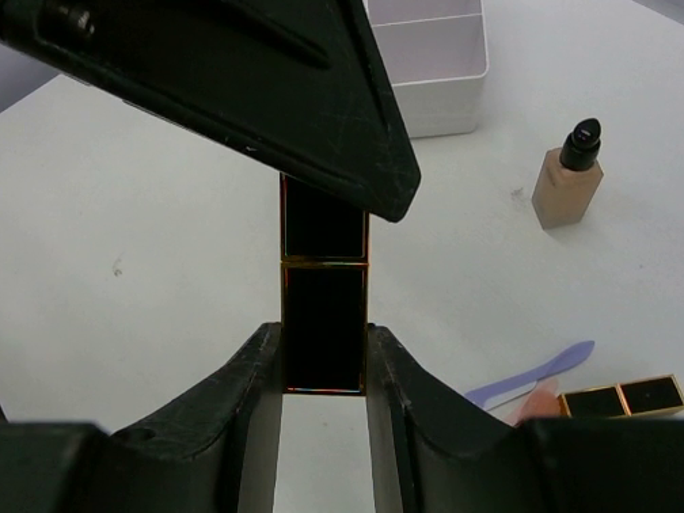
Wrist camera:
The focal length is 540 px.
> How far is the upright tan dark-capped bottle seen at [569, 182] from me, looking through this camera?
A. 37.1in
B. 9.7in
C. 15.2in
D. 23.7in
C. 15.2in
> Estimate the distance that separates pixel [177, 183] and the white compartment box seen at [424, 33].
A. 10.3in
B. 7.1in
A. 10.3in
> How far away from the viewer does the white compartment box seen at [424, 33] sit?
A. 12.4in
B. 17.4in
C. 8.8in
B. 17.4in
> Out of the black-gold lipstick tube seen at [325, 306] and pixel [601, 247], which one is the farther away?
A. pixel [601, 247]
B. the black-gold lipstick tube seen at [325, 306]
A. pixel [601, 247]
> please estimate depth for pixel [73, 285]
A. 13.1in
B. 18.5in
B. 18.5in
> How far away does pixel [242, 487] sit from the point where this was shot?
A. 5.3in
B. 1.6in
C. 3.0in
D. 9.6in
C. 3.0in
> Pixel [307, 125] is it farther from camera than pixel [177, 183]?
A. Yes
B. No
B. No
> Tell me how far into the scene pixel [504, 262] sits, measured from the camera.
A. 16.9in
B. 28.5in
A. 16.9in
